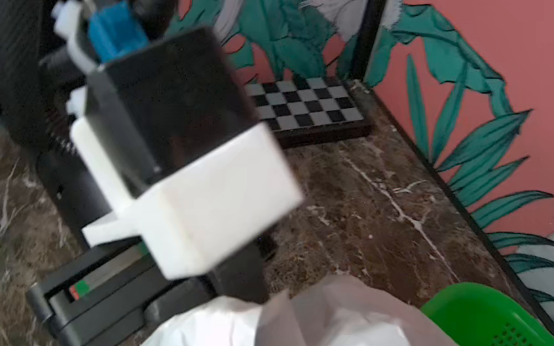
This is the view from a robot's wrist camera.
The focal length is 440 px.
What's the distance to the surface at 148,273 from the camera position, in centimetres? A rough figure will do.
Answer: 16 cm
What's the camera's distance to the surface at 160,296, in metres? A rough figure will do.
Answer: 0.15 m
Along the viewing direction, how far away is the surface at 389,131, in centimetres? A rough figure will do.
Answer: 84 cm
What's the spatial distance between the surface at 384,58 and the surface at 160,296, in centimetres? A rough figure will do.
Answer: 82 cm
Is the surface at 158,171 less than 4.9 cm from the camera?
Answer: no
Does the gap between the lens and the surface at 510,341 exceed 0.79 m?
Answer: no
